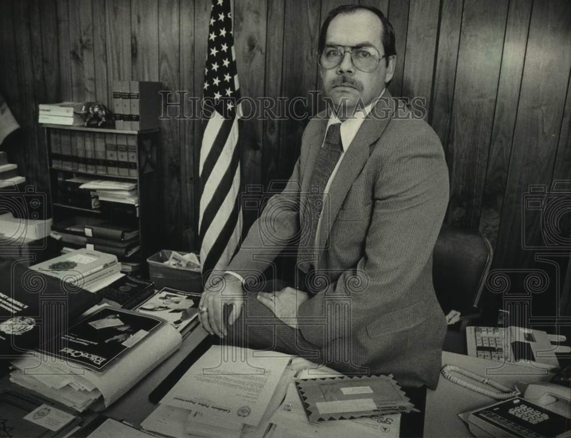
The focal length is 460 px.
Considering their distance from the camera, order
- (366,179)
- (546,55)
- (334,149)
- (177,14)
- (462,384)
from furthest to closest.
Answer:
(177,14) → (546,55) → (334,149) → (366,179) → (462,384)

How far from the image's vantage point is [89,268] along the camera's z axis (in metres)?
1.58

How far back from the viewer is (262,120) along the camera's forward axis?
307 centimetres

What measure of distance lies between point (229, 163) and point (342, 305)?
1646 mm

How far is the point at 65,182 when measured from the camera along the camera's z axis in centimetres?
334

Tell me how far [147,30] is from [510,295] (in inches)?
118

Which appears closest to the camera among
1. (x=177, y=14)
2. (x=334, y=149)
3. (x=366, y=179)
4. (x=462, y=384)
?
(x=462, y=384)

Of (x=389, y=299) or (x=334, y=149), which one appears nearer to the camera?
(x=389, y=299)

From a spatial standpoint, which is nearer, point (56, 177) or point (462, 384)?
point (462, 384)

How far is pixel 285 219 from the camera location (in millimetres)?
1698

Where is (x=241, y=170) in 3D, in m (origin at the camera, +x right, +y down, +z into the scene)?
(-0.31, -0.34, 3.20)

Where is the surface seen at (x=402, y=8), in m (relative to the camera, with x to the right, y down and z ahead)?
(0.68, -1.22, 2.65)

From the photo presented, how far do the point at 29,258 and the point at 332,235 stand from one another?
227 centimetres

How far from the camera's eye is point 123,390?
100 cm

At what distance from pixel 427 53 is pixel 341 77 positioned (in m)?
1.37

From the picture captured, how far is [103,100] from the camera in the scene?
345 cm

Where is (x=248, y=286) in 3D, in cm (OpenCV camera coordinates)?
(-12, 22, 150)

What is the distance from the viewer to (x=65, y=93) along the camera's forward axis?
3568 mm

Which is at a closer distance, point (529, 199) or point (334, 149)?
point (334, 149)

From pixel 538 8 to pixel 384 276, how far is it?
2.10m

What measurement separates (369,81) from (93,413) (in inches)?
49.4

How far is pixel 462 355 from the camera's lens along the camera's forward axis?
4.29 feet

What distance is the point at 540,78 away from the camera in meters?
2.52
